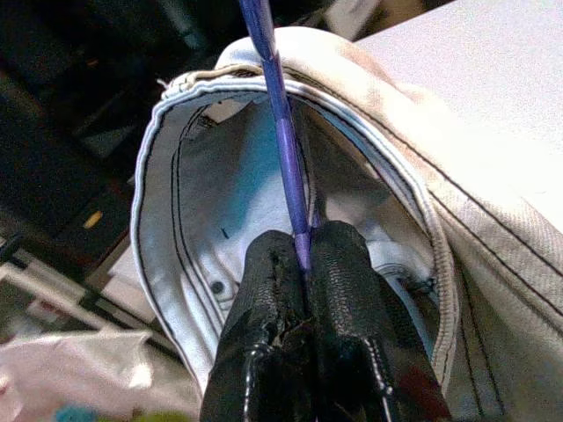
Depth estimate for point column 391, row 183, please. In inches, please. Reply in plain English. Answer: The camera is 3.8 inches from point column 391, row 183.
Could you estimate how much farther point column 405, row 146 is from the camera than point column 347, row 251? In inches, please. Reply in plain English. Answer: by 0.8 inches
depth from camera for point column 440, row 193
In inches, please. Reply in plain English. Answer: 3.6 inches or so.
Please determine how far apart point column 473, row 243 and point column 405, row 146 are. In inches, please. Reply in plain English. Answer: ~1.2 inches
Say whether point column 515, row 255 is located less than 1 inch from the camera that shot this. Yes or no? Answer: no
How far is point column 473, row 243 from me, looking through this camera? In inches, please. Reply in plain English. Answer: It's 3.6 inches away.
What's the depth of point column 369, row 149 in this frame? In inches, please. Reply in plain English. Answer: I'd estimate 3.7 inches.
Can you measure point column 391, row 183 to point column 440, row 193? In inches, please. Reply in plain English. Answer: approx 0.5 inches
